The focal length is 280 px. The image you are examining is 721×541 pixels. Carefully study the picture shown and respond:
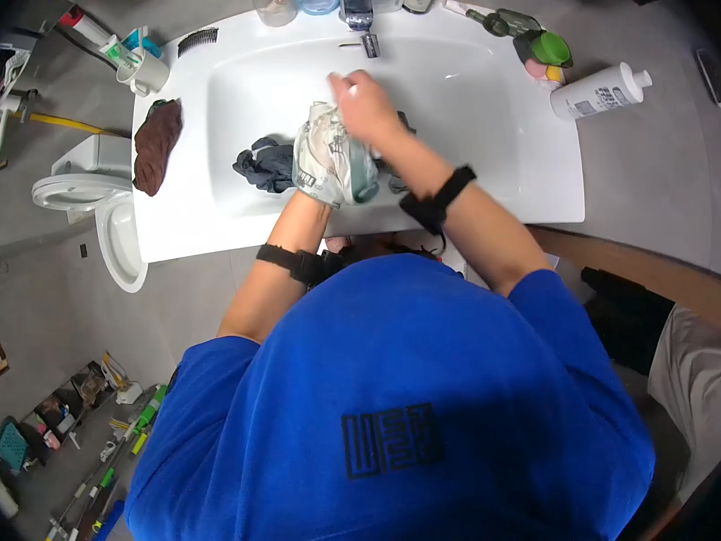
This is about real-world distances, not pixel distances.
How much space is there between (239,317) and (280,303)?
52 millimetres

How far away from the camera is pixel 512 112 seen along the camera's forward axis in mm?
444

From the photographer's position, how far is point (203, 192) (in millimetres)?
452

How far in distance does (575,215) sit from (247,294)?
683mm

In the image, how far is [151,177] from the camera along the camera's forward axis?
396mm

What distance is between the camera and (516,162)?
0.470 meters

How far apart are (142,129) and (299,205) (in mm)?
398

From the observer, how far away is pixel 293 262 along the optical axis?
32.6 cm

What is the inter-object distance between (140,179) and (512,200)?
0.735m

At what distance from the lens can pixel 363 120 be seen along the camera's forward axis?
0.933 feet

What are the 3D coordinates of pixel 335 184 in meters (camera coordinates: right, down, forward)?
(-0.030, -0.108, 0.335)

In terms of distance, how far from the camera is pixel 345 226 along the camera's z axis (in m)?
0.465

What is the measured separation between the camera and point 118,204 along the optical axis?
3.014 ft

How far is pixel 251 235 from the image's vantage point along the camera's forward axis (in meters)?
0.492

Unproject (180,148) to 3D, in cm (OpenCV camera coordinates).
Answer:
(-35.5, -24.6, 42.3)

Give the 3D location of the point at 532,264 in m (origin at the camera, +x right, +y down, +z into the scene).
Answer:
(0.188, -0.007, 0.259)
